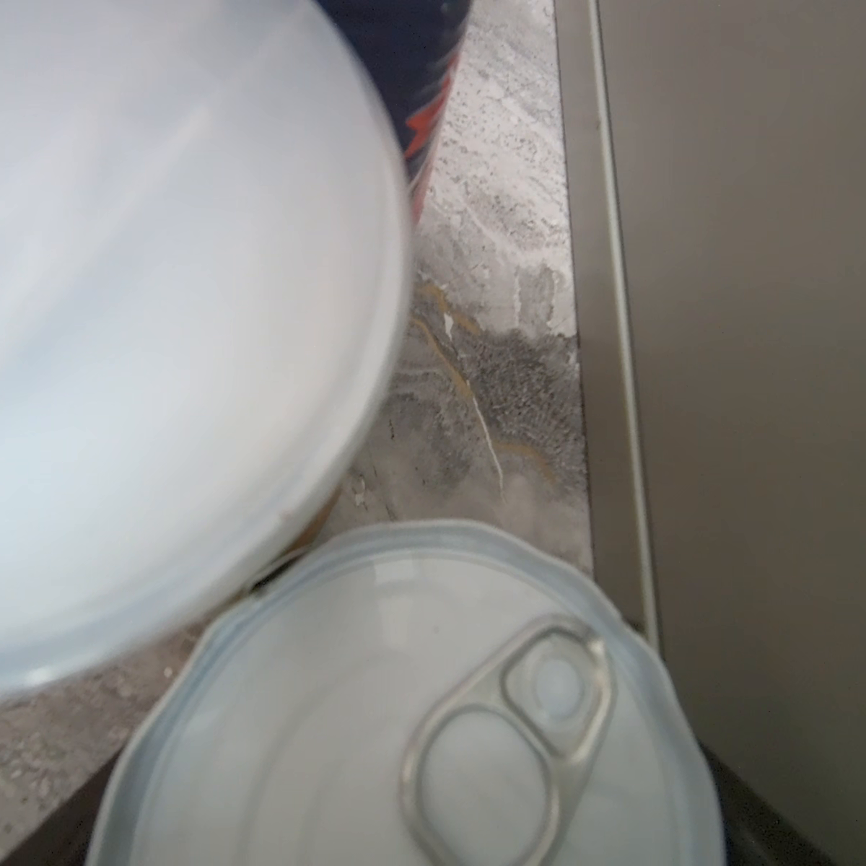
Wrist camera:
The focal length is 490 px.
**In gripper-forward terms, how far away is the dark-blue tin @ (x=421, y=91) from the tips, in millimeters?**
35 millimeters.

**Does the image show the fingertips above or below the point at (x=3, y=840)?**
Above.

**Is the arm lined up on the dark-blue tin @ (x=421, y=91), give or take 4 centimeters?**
no

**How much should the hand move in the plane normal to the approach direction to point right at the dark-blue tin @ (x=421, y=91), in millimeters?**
Right by 4 millimeters and up by 101 millimeters.

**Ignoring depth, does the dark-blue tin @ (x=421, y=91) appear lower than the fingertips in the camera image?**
No.

